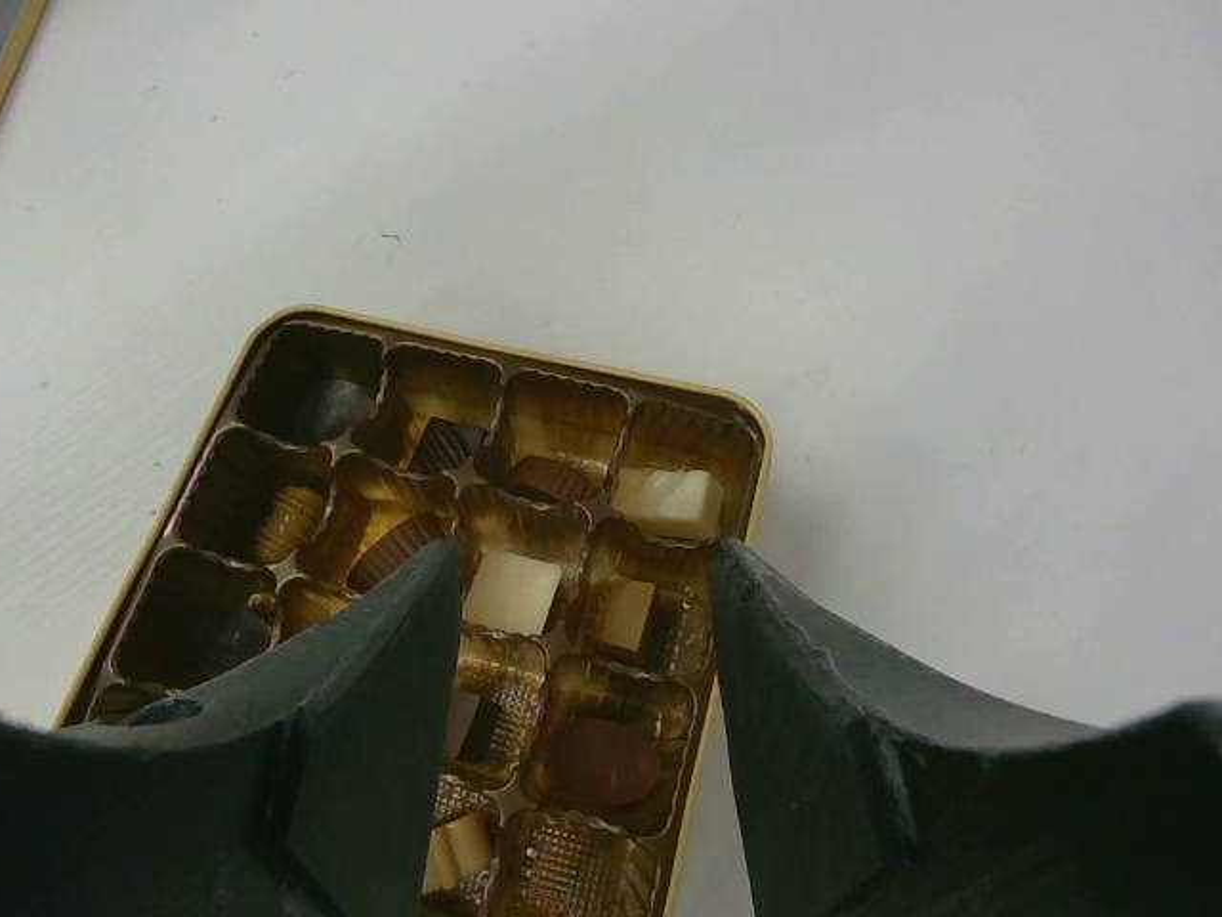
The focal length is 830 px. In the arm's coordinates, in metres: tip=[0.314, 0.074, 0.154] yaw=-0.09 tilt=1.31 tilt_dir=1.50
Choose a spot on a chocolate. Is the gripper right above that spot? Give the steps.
Chocolate: pixel (543, 478)
Going straight down, the gripper lands at: (602, 667)
Gap right in the image ≈ -0.020 m
Gap up in the image ≈ 0.063 m
Image right, in the arm's axes = (cos(yaw), sin(yaw)) = (cos(-0.09), sin(-0.09)) = (0.996, -0.090)
Image up, in the arm's axes = (-sin(yaw), cos(yaw)) = (0.090, 0.996)
Move = gap right × image right + gap up × image up = -0.020 × (0.996, -0.090) + 0.063 × (0.090, 0.996) = (-0.014, 0.065) m
Target = tip + move = (0.314, 0.074) + (-0.014, 0.065) = (0.300, 0.139) m
Distance to move = √((-0.014)² + 0.065²) = 0.066 m
Lined up (within 0.02 m)? 0.066 ≥ 0.02, so no
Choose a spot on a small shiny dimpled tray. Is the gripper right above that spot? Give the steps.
Small shiny dimpled tray: pixel (396, 438)
Going straight down, the gripper lands at: (602, 667)
Gap right in the image ≈ -0.071 m
Gap up in the image ≈ 0.080 m
Image right, in the arm's axes = (cos(yaw), sin(yaw)) = (cos(-0.09), sin(-0.09)) = (0.996, -0.090)
Image up, in the arm's axes = (-sin(yaw), cos(yaw)) = (0.090, 0.996)
Move = gap right × image right + gap up × image up = -0.071 × (0.996, -0.090) + 0.080 × (0.090, 0.996) = (-0.064, 0.086) m
Target = tip + move = (0.314, 0.074) + (-0.064, 0.086) = (0.250, 0.160) m
Distance to move = √((-0.064)² + 0.086²) = 0.107 m
Lined up (within 0.02 m)? 0.107 ≥ 0.02, so no
